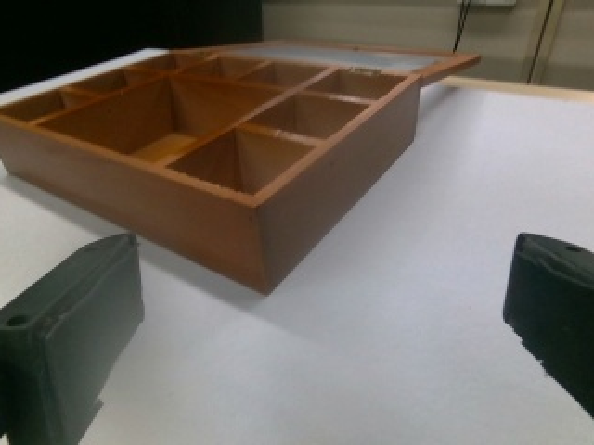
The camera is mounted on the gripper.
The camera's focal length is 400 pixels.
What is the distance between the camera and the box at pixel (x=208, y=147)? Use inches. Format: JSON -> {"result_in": 8.5}
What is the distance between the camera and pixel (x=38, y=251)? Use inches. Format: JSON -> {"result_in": 9.0}
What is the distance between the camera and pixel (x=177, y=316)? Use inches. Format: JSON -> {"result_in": 7.1}
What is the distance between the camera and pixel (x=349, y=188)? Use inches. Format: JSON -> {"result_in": 9.1}
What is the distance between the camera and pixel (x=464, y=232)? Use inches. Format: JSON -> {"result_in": 8.6}
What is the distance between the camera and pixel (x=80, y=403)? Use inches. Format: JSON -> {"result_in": 2.7}
